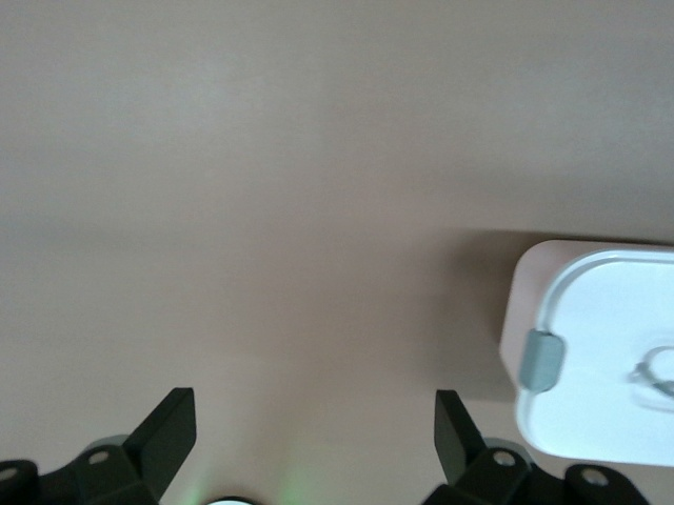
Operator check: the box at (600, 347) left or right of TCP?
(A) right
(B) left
A
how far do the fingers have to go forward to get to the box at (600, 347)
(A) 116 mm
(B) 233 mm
B
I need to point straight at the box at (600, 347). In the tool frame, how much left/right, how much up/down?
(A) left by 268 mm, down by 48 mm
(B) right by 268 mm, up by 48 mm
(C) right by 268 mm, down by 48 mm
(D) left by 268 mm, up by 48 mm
C
